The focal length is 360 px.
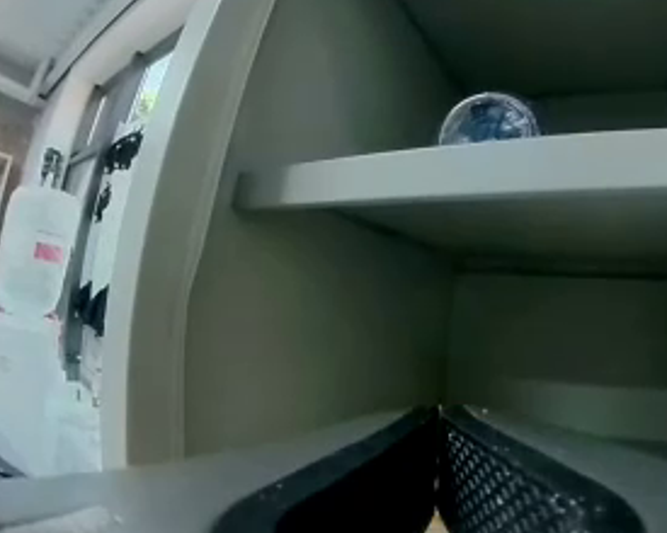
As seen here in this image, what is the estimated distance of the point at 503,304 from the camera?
0.429 meters

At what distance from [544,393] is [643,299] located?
0.546 feet

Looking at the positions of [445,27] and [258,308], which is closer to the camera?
[258,308]

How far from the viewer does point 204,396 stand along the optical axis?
19.2 centimetres

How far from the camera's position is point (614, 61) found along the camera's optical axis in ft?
0.953

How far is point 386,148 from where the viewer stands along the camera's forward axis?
314 mm

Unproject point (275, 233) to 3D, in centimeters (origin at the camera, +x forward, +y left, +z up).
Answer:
(22.5, 3.5, 1.9)

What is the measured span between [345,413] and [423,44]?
0.380 meters

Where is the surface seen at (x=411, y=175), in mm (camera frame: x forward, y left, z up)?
(136, -29, 35)

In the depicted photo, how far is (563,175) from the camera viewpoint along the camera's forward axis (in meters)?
0.099

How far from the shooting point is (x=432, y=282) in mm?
418

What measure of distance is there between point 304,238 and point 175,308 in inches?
4.34

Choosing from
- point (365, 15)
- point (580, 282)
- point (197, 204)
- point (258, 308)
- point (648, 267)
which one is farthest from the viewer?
point (580, 282)

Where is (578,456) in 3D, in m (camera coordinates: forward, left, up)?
(0.062, -0.049, -0.042)

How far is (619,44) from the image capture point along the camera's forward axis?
0.862ft

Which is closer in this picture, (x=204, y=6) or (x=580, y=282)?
(x=204, y=6)

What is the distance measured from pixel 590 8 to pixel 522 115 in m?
0.212

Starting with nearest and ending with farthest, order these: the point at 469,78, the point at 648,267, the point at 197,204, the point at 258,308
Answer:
the point at 197,204 < the point at 258,308 < the point at 648,267 < the point at 469,78

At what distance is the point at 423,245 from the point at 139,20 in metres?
2.734

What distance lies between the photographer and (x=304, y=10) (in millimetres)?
219

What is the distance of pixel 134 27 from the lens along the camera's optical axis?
2.203m

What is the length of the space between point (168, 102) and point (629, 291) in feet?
1.497

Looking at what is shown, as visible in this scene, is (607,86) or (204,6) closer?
(204,6)
